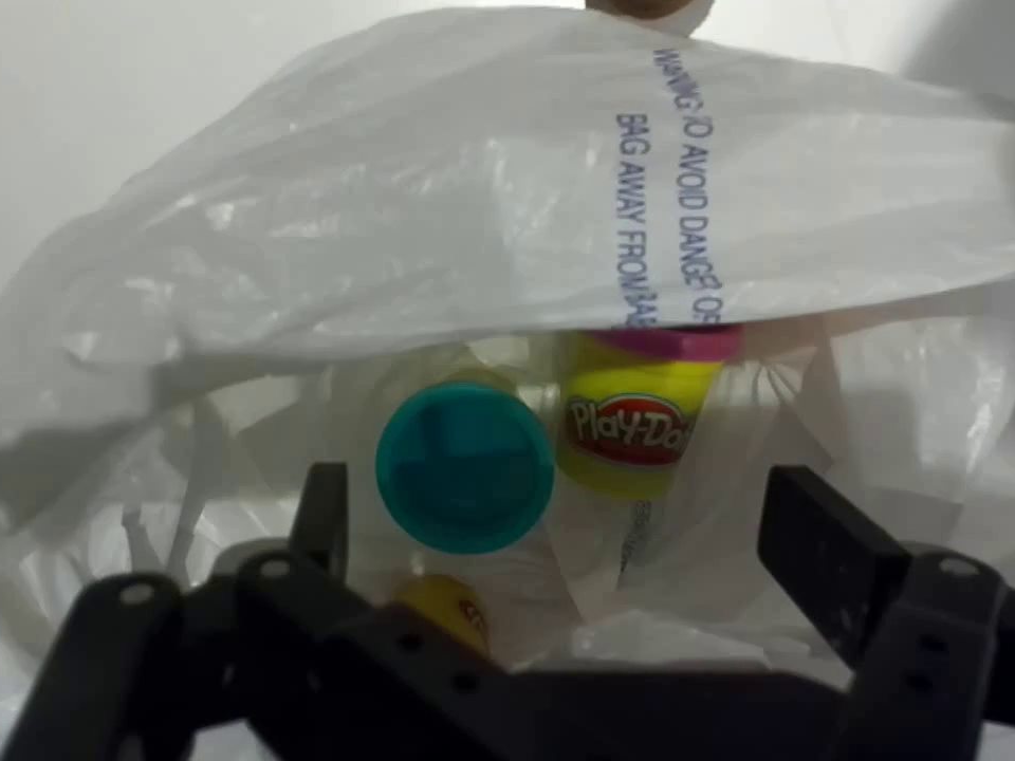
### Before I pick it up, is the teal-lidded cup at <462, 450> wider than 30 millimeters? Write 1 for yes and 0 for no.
1

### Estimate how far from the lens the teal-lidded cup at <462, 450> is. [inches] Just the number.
9.1

